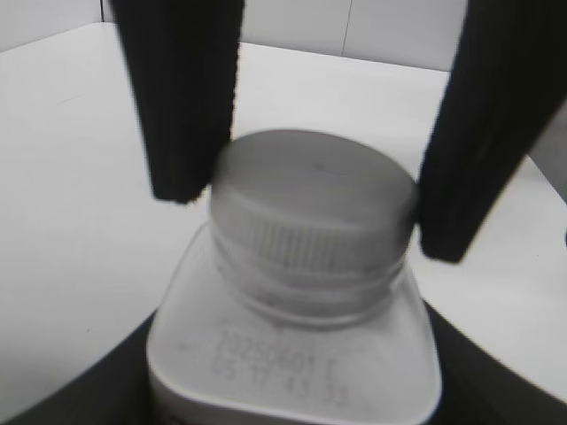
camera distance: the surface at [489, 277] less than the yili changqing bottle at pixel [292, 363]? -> no
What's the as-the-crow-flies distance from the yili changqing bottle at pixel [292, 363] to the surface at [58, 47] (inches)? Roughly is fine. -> 23 in
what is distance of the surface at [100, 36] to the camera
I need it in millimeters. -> 591 mm
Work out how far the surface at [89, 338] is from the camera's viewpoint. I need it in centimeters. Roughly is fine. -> 18 cm
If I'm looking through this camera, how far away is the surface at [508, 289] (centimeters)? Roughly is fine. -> 23 cm
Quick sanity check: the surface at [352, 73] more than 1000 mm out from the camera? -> no
